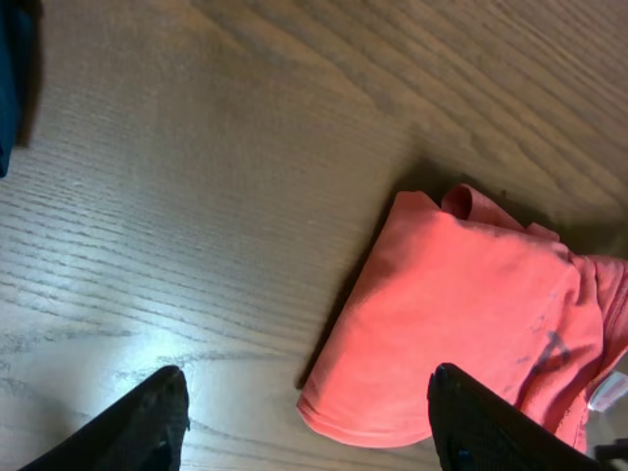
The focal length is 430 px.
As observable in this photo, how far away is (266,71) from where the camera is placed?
245 millimetres

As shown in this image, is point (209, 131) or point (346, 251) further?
point (346, 251)

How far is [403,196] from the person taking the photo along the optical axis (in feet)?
0.925

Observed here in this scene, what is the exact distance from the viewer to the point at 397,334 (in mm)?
275

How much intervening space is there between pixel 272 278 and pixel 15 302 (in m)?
0.150

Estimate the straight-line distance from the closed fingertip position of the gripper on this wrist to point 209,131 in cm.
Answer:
18.5

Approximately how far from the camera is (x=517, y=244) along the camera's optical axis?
27.8cm

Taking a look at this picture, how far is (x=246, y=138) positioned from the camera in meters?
0.252

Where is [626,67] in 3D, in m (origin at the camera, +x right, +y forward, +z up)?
(0.241, 0.327, 0.130)

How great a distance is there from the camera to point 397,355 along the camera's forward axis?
10.99 inches

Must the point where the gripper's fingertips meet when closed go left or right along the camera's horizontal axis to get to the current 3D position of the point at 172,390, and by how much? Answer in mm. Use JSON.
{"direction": "left", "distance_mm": 26}

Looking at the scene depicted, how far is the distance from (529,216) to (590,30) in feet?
0.460

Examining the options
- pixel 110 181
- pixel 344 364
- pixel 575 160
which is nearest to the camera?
pixel 110 181

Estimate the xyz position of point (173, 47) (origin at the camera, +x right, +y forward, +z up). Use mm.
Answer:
(-75, 226, 101)

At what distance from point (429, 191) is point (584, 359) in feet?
0.562

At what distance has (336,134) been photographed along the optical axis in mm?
269

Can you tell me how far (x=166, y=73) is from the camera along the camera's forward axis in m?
0.228

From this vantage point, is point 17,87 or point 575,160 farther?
point 575,160

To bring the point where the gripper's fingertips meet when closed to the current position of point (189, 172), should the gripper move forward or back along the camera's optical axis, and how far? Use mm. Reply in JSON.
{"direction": "forward", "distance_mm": 152}

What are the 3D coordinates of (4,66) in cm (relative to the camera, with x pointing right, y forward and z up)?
(-13.2, 17.9, 7.2)

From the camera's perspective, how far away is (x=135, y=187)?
24.0cm

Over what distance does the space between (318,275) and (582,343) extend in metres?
0.204

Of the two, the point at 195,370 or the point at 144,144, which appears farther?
the point at 195,370

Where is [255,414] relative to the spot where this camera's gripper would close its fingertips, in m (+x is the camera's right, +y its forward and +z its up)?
(-0.041, 0.216, -0.098)

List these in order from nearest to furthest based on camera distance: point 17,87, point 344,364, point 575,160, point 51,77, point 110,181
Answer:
point 17,87
point 51,77
point 110,181
point 344,364
point 575,160

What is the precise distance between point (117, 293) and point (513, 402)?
296 millimetres

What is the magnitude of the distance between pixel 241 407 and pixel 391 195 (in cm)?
18.6
